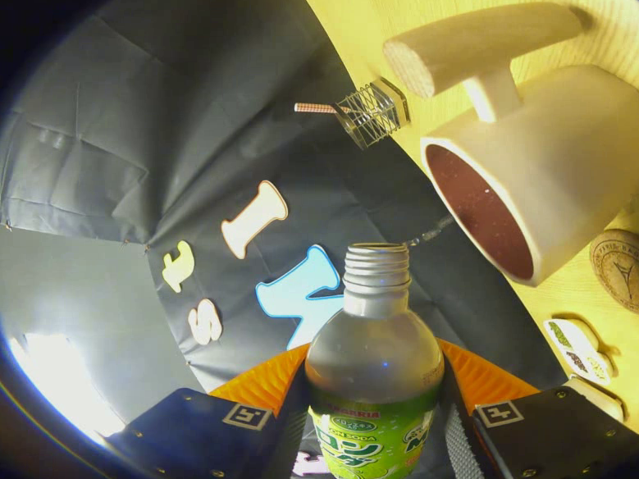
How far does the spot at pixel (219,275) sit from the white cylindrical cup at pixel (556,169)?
roughly 99.4cm
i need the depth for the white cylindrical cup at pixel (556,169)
roughly 5.4cm
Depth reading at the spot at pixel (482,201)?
roughly 10.5cm
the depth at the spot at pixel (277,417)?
roughly 7.3cm
